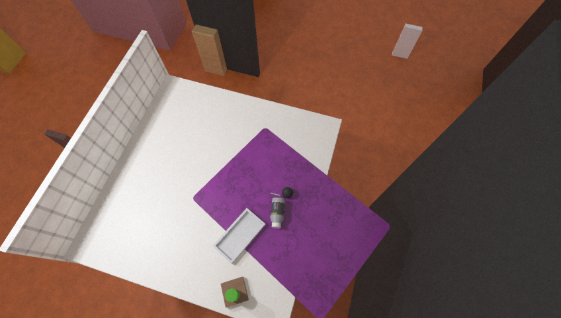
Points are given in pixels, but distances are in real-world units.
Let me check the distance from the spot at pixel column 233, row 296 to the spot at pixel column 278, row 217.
26.8 cm.

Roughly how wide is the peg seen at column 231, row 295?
3.5 cm.

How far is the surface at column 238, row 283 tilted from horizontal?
0 deg.

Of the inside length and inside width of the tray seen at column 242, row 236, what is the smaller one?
6.9 cm.

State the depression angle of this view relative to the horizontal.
66 deg.

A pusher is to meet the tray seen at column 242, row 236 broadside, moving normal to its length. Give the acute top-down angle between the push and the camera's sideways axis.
40 deg.

